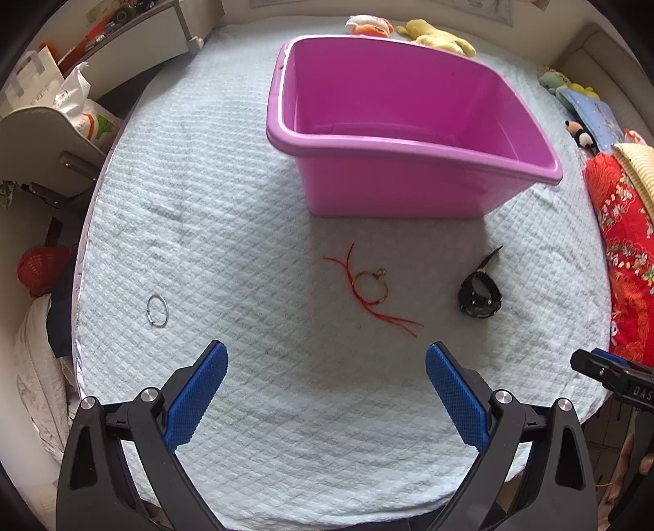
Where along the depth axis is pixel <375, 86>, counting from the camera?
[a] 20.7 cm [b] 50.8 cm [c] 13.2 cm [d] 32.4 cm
d
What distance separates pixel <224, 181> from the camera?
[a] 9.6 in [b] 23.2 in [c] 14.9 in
c
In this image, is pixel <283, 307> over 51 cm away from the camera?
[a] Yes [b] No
b
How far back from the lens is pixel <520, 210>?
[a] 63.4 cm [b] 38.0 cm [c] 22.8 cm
b
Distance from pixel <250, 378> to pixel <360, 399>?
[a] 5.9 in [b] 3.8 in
a
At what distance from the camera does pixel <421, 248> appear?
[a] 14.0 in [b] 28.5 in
a
